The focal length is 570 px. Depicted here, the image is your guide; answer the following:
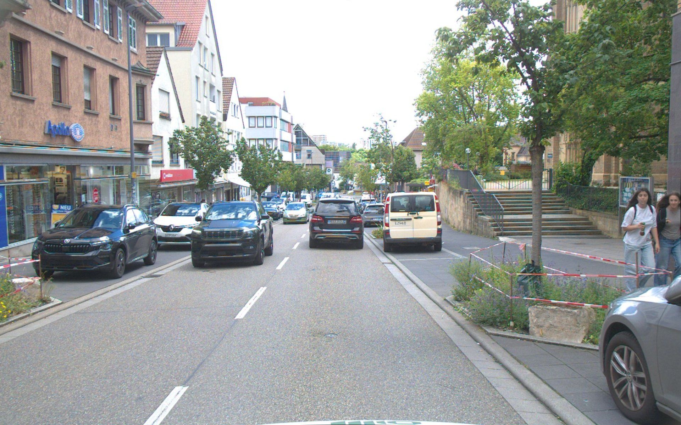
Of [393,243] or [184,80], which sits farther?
[184,80]

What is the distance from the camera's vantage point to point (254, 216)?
666 inches

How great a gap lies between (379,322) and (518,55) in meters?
3.93

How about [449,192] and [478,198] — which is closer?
[478,198]

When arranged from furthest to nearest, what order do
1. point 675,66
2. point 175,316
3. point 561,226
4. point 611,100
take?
point 561,226 → point 611,100 → point 675,66 → point 175,316

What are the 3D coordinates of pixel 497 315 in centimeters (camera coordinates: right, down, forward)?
(189, 126, 715)

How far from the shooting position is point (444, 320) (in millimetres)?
7897

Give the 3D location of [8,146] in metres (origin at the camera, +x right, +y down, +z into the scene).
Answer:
(-9.47, -1.68, 16.06)

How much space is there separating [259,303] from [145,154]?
2054 cm

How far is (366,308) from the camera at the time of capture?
28.4ft

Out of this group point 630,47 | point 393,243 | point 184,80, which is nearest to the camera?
point 630,47

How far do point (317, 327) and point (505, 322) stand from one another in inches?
93.9

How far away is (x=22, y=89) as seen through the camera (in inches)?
682

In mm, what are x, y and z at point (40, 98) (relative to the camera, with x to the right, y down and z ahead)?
(-9564, -3290, 17955)

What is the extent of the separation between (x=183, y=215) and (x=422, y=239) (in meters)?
8.49

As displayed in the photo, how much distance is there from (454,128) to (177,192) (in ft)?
78.7

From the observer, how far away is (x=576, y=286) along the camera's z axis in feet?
26.2

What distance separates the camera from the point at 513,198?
26.8m

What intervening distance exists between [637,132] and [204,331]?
19287 millimetres

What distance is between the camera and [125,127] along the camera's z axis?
25.4m

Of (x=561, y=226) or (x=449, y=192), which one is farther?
(x=449, y=192)

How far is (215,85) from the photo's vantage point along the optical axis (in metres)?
50.7

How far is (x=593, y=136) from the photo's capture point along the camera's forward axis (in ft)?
70.7
